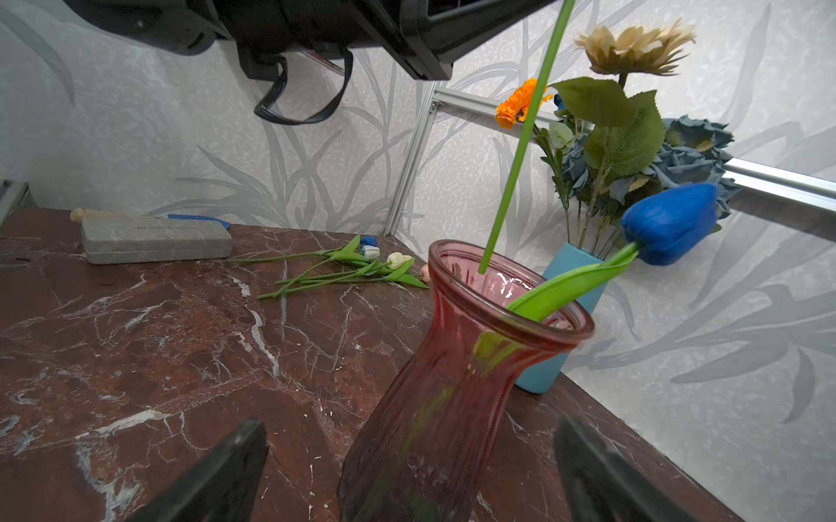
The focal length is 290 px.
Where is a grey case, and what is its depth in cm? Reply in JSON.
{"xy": [120, 240], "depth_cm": 37.4}
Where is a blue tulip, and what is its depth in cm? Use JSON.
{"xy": [672, 218], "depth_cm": 15.0}
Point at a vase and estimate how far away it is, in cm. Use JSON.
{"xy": [416, 459], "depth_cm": 18.2}
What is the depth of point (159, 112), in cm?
51.4
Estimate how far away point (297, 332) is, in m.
0.395
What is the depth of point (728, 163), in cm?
41.0
